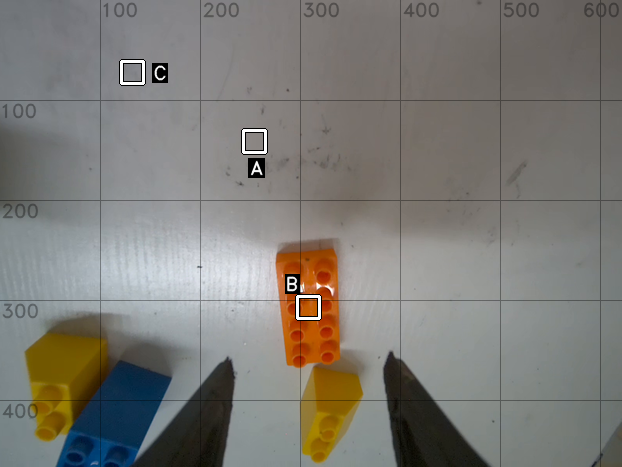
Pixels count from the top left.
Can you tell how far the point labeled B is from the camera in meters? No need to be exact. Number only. 0.14
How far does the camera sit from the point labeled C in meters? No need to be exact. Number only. 0.11
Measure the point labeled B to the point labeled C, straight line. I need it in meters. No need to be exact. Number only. 0.13
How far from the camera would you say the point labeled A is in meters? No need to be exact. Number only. 0.13
